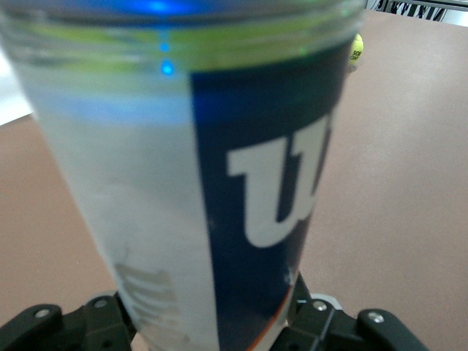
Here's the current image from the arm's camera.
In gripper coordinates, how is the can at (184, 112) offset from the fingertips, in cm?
0.4 centimeters to the left, 8.7 centimeters up, 7.9 centimeters back.
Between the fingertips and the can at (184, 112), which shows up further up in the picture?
The can at (184, 112).
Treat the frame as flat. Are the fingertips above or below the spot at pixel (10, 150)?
Below.
